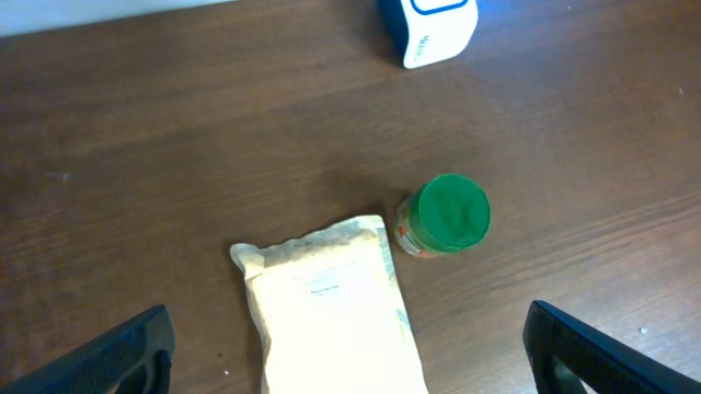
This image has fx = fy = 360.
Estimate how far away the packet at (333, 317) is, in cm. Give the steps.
True size ≈ 13.4 cm
Endpoints: (260, 334), (402, 302)
Size in pixels = √((402 − 260)² + (334 − 302)²) = 146 px
Distance from the camera = focal length × true size ÷ size in pixels = 360 × 13.4 ÷ 146 = 33.0 cm
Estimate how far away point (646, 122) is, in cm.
46.8
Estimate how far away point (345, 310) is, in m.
0.326
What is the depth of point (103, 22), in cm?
38.7
